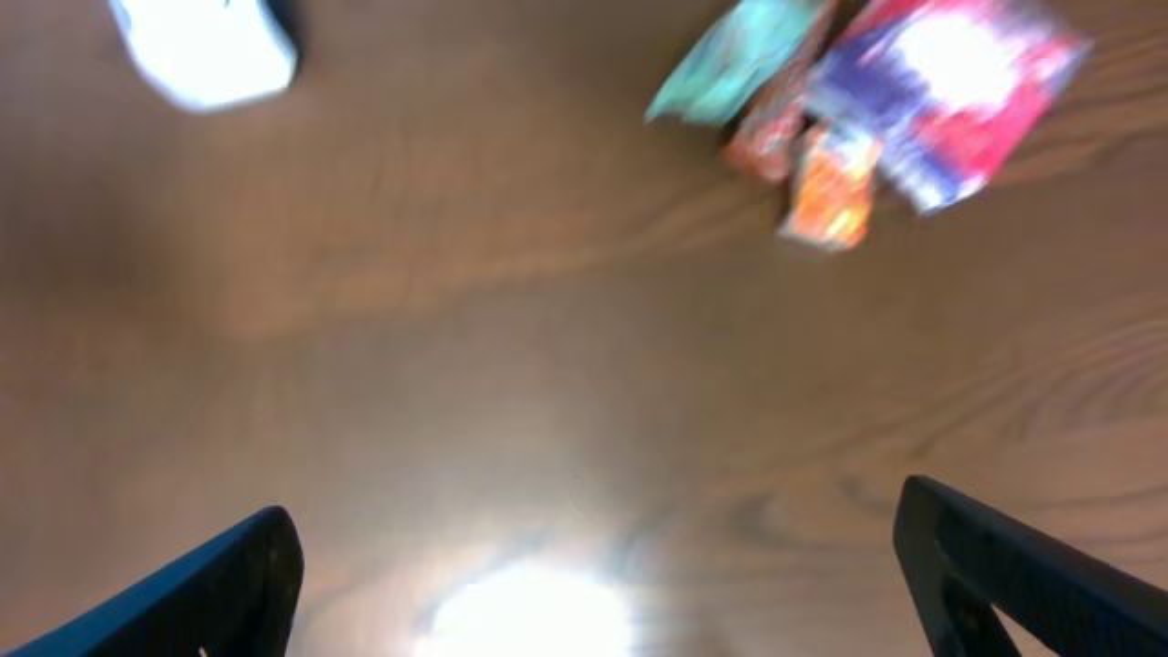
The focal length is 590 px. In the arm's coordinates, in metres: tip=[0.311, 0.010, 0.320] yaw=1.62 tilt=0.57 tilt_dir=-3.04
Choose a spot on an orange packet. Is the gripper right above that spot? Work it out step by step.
Orange packet: pixel (825, 221)
Spot straight below the gripper: (595, 441)
Gap right in the picture ≈ 0.155 m
Gap up in the picture ≈ 0.149 m
Picture right, in the arm's axes = (cos(yaw), sin(yaw)) = (cos(1.62), sin(1.62)) = (-0.049, 0.999)
Picture up, in the arm's axes = (-sin(yaw), cos(yaw)) = (-0.999, -0.049)
Move = gap right * picture right + gap up * picture up = 0.155 * (-0.049, 0.999) + 0.149 * (-0.999, -0.049) = (-0.156, 0.148) m
Target = tip + move = (0.311, 0.010) + (-0.156, 0.148) = (0.155, 0.158) m
Distance to move = sqrt((-0.156)^2 + 0.148^2) = 0.215 m
Lined up (within 0.02 m)? 0.215 >= 0.02, so no
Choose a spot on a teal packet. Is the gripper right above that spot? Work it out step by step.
Teal packet: pixel (740, 53)
Spot straight below the gripper: (595, 441)
Gap right in the picture ≈ 0.098 m
Gap up in the picture ≈ 0.260 m
Picture right, in the arm's axes = (cos(yaw), sin(yaw)) = (cos(1.62), sin(1.62)) = (-0.049, 0.999)
Picture up, in the arm's axes = (-sin(yaw), cos(yaw)) = (-0.999, -0.049)
Move = gap right * picture right + gap up * picture up = 0.098 * (-0.049, 0.999) + 0.260 * (-0.999, -0.049) = (-0.265, 0.085) m
Target = tip + move = (0.311, 0.010) + (-0.265, 0.085) = (0.046, 0.095) m
Distance to move = sqrt((-0.265)^2 + 0.085^2) = 0.278 m
Lined up (within 0.02 m)? 0.278 >= 0.02, so no
